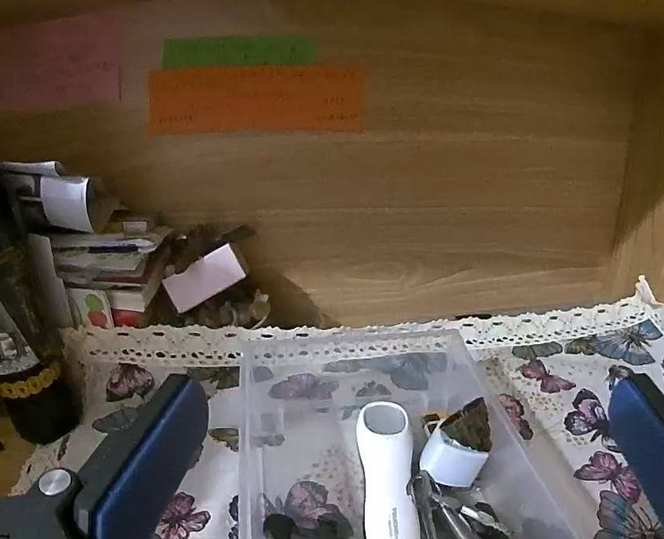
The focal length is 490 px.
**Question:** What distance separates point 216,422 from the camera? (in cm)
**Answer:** About 36.5 cm from the camera.

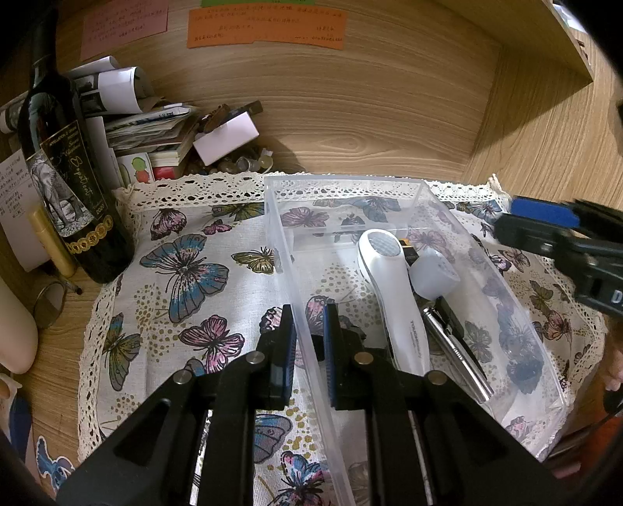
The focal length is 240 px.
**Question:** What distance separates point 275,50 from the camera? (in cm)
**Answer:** About 22.2 cm from the camera.

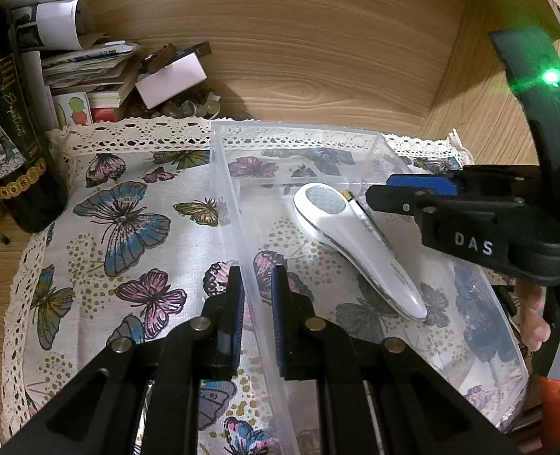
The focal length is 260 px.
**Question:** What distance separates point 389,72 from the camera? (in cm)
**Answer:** About 34.2 cm from the camera.

